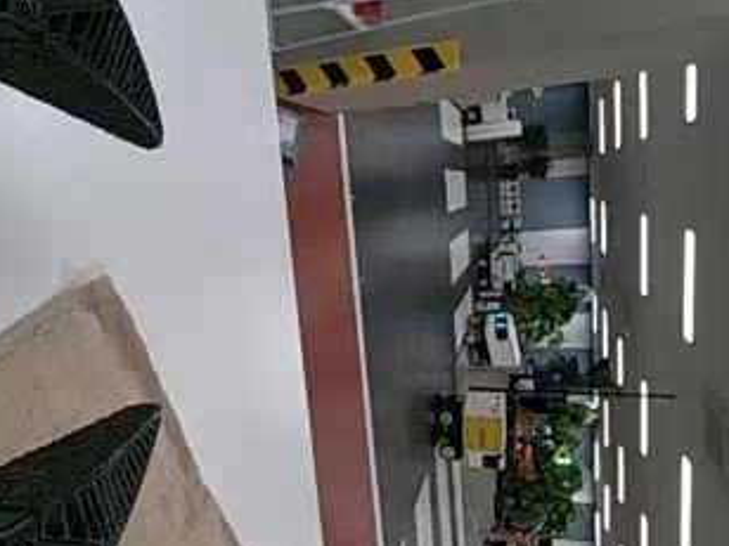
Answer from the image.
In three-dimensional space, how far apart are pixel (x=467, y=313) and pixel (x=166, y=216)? about 7.76 m
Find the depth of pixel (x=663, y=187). about 6.77 m
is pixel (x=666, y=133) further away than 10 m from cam no
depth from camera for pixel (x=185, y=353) about 0.36 m
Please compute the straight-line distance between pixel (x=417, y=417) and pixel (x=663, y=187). about 4.75 m
